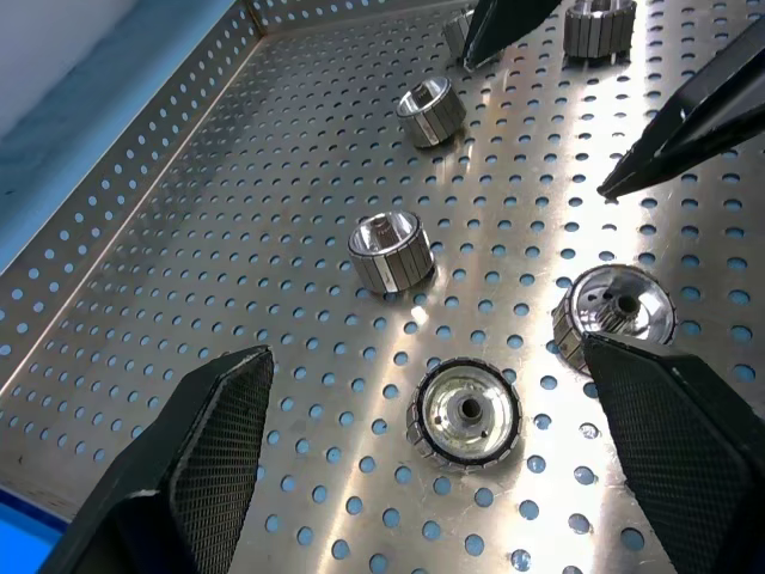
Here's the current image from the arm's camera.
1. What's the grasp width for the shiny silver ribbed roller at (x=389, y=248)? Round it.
Just about 4 centimeters.
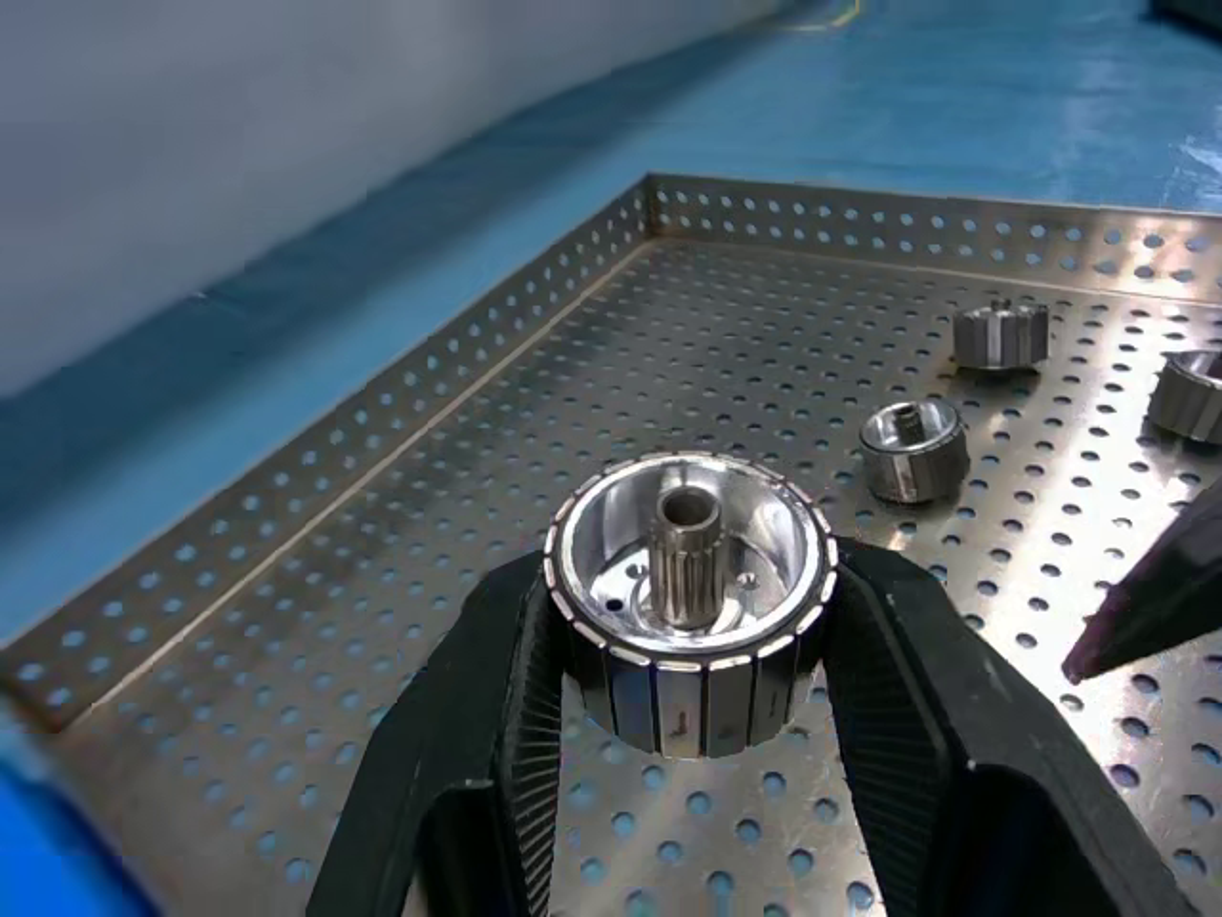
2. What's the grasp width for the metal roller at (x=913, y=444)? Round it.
Just about 3 centimeters.
